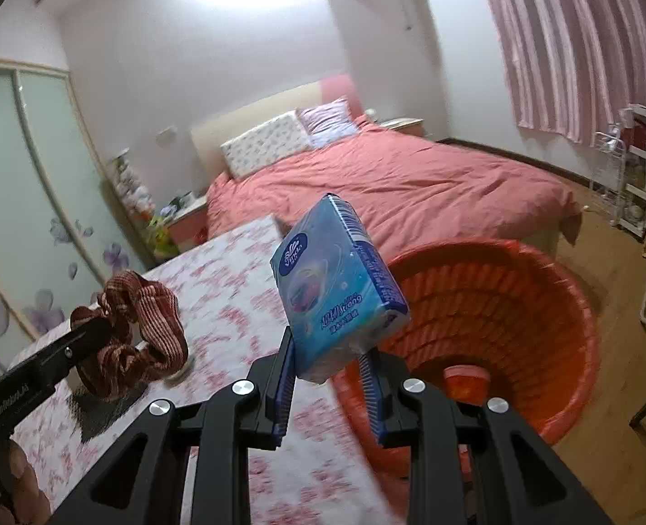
How much farther into the scene does the point at x=520, y=133 lie than the point at x=262, y=295?
[A] 1.51 m
[B] 6.86 m
[C] 0.71 m
[D] 3.21 m
Answer:
[A] 1.51 m
Of the point at x=379, y=149 and the point at x=464, y=53, is the latter farther from the camera?
[A] No
[B] Yes
Answer:
[B] Yes
Where along the depth axis is the point at x=418, y=127, counting from the camera?
[A] 3.59 m
[B] 2.22 m
Answer:
[B] 2.22 m
Can you tell how far the point at x=137, y=68 is from the camera?
[A] 3.12 m
[B] 1.53 m
Answer:
[B] 1.53 m
Compute the depth of the point at x=106, y=161 in camera coordinates.
[A] 1.79 m
[B] 2.92 m
[C] 0.67 m
[D] 1.10 m
Answer:
[A] 1.79 m
How far from the point at x=106, y=161 is the point at x=464, y=53?
[A] 2.34 m
[B] 1.08 m
[C] 3.43 m
[D] 1.59 m
Answer:
[C] 3.43 m
